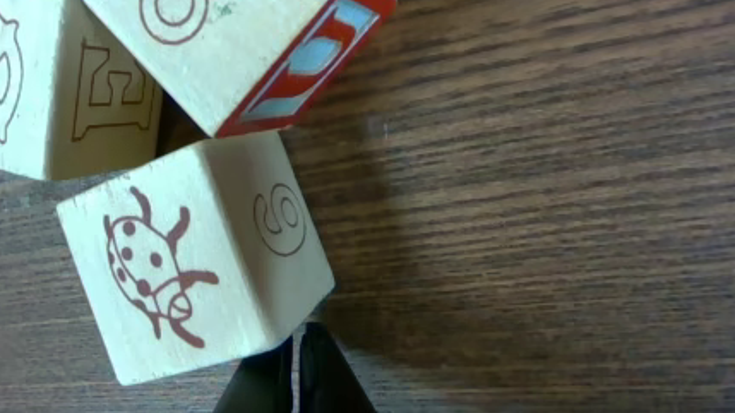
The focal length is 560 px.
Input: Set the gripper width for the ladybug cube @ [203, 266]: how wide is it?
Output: Something like 3.8 cm.
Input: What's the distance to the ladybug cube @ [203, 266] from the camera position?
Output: The depth is 7.7 cm.
